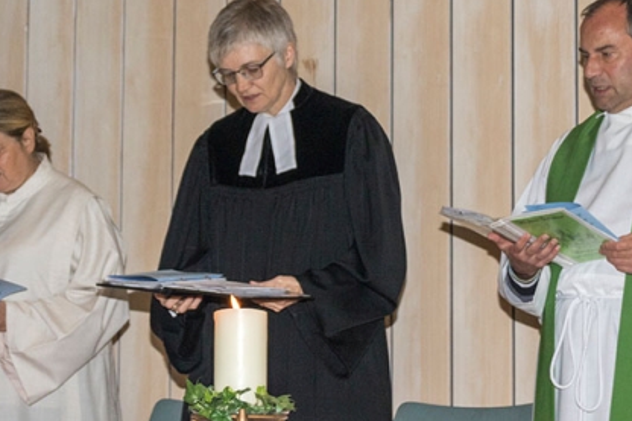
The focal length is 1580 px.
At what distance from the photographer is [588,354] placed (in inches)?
179

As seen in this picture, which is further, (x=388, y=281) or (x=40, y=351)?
(x=40, y=351)

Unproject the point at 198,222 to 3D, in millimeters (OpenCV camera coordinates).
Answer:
(-377, 39, 5058)

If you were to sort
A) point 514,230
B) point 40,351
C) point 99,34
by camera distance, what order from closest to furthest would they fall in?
point 514,230, point 40,351, point 99,34

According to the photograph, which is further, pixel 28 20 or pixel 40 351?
pixel 28 20

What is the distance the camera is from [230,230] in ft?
16.2

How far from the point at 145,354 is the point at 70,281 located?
28.5 inches

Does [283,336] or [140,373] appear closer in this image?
[283,336]

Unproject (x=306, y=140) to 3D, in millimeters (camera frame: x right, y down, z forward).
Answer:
(-30, -216, 4874)

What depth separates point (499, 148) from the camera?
5.50 meters

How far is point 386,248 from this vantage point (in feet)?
15.1

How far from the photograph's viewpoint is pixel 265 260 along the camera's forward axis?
4.83m

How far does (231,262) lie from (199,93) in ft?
4.69

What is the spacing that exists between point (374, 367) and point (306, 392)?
0.74ft

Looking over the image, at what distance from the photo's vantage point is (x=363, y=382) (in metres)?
4.69

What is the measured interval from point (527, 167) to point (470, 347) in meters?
0.66

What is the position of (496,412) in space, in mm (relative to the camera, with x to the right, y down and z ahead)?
(584, 656, 5114)

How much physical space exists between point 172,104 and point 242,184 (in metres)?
1.34

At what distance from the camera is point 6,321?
17.4 ft

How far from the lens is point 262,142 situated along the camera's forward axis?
4.97m

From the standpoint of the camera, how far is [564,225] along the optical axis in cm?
422

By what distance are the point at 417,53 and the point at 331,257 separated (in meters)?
1.22

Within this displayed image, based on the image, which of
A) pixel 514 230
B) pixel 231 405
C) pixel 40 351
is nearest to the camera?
pixel 231 405
